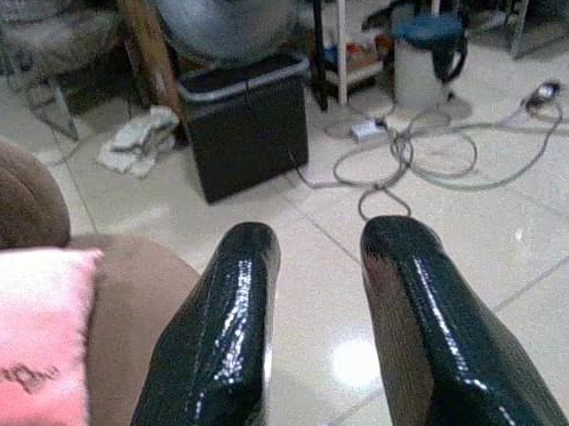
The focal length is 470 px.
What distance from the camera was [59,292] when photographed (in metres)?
0.566

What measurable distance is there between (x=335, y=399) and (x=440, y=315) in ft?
3.041

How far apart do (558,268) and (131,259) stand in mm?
953

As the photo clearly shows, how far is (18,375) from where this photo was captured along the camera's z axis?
481 mm

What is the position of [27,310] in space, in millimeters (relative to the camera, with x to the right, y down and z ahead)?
(-290, 109, 529)

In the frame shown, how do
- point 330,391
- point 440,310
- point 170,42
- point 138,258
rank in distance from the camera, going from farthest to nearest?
1. point 170,42
2. point 330,391
3. point 138,258
4. point 440,310

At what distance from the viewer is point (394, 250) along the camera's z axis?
0.083 meters

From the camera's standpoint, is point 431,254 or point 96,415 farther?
point 96,415

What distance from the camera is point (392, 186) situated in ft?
4.625

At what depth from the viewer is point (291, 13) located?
1.310 metres

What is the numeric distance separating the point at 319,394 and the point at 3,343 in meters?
0.609

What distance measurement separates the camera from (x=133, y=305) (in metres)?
0.661

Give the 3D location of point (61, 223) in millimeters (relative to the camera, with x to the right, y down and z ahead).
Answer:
(-385, 17, 803)

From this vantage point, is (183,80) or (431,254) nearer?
(431,254)

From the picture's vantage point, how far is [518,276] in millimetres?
1098

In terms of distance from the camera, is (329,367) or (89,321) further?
(329,367)

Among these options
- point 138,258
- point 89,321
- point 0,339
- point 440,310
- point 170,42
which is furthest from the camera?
point 170,42

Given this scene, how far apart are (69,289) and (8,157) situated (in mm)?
286

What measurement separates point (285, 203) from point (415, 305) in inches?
52.56

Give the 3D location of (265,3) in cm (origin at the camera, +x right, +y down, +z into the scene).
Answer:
(-5.4, -57.6, 126.6)

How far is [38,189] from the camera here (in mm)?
754

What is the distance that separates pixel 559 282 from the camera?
1.075 metres
